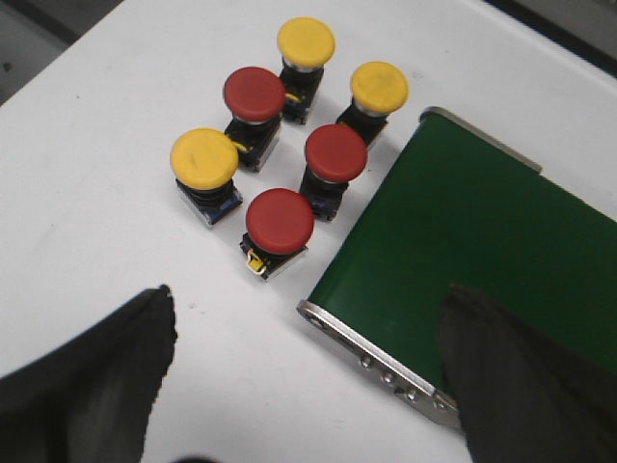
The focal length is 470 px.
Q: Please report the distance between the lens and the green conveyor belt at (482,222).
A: 283 mm.
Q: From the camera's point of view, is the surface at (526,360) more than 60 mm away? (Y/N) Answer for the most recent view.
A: Y.
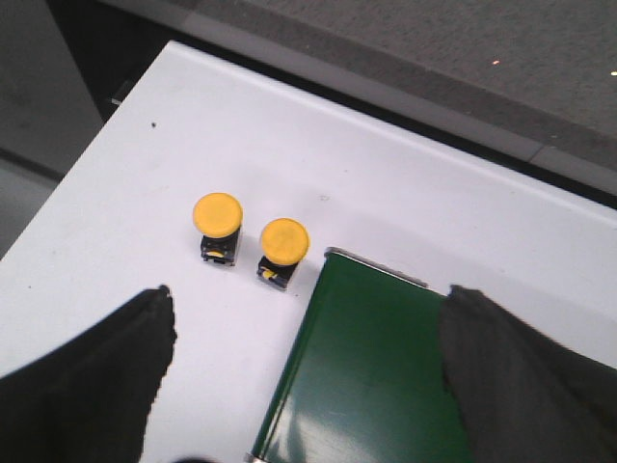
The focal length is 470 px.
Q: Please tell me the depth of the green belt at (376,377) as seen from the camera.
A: 330 mm.
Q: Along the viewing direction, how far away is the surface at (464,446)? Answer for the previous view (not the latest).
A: 304 mm.
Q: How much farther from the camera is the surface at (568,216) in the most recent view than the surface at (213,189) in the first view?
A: 206 mm.
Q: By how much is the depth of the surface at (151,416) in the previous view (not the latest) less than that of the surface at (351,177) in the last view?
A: 192 mm.
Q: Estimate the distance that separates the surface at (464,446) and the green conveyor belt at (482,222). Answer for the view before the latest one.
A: 145 mm.
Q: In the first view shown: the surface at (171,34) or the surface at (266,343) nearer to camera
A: The surface at (266,343).
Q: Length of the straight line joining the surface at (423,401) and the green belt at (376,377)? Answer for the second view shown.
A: 35 mm.
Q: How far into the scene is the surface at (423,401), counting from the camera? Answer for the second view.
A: 327 mm.
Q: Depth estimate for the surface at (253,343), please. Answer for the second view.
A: 394 mm.
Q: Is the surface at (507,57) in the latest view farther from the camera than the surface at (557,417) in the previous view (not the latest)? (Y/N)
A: Y.
